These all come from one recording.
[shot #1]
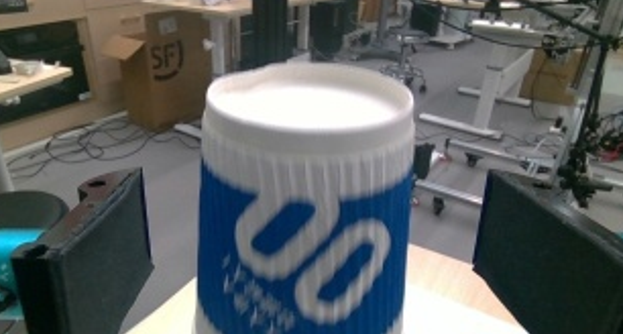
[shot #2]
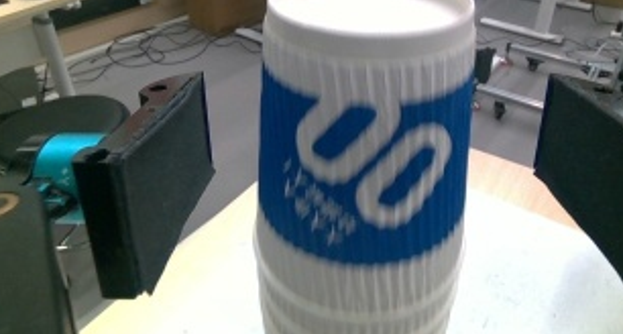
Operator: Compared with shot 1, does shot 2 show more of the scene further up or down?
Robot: down
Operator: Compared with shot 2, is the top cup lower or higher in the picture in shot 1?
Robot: lower
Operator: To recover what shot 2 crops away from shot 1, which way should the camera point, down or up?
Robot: up
